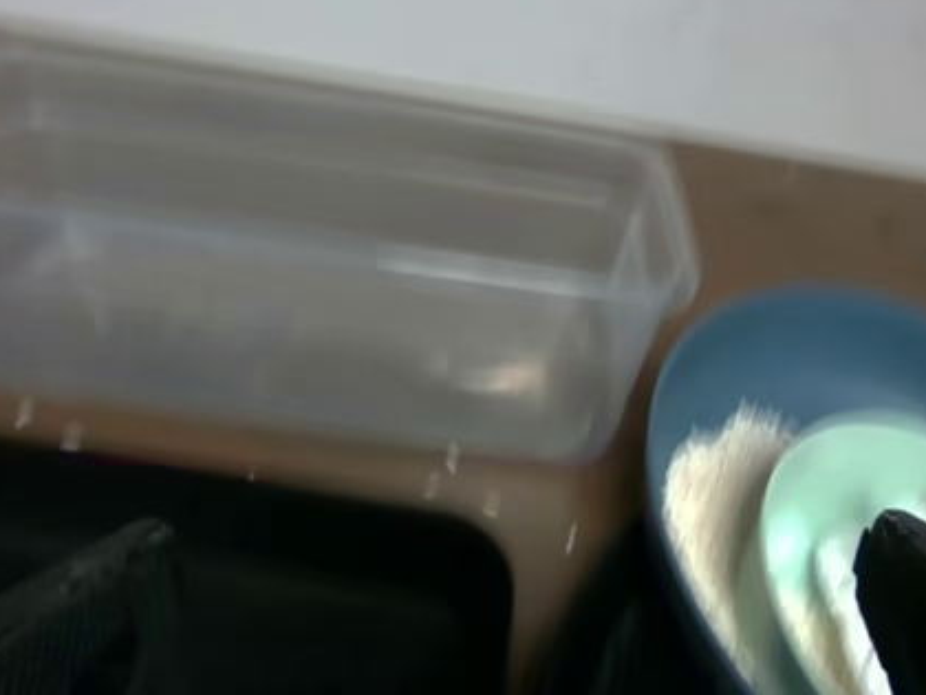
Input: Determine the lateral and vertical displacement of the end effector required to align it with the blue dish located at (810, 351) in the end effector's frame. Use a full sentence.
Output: In gripper coordinates, pointing the fingers straight at the blue dish located at (810, 351) calls for a shift of 12.5 centimeters to the right and 8.5 centimeters down.
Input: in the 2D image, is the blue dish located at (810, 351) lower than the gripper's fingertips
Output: No.
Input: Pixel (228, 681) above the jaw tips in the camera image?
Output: No.
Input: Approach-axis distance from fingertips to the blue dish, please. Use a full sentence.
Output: Ignoring sideways offset, the blue dish is ahead of the fingertips along the gripper's pointing direction by 20.0 centimeters.
